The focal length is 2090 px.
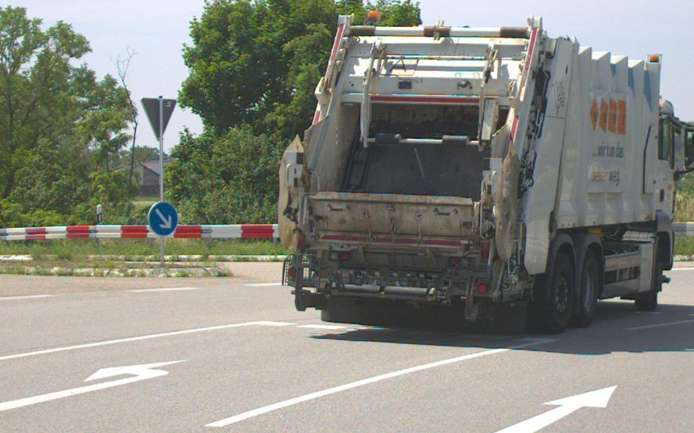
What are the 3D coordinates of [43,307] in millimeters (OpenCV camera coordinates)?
(-3722, 1118, 25699)

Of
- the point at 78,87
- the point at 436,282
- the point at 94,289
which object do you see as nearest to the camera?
the point at 436,282

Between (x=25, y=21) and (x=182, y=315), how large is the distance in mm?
52209

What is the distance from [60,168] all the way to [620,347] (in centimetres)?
5125

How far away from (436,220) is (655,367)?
129 inches

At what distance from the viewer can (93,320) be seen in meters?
23.7

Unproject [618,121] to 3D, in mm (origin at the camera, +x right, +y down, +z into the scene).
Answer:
(3315, -1154, 25523)

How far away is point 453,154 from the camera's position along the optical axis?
2369 centimetres

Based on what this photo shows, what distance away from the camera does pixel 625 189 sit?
26081mm

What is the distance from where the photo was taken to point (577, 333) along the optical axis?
24.3m

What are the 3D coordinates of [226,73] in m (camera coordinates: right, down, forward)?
(-3.73, -4.39, 65.08)

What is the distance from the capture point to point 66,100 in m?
75.8

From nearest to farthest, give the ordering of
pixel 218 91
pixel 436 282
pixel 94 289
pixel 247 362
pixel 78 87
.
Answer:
pixel 247 362 → pixel 436 282 → pixel 94 289 → pixel 218 91 → pixel 78 87

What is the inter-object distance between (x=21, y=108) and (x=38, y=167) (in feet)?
7.60

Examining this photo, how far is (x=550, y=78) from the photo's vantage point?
2317 centimetres

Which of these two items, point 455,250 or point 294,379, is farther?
point 455,250

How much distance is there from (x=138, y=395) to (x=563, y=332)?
9.05 m

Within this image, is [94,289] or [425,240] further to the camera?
[94,289]

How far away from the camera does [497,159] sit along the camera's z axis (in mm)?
23452

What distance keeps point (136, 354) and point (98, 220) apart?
48041mm

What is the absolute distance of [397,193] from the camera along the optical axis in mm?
23627

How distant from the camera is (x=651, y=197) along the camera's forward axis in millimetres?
27760
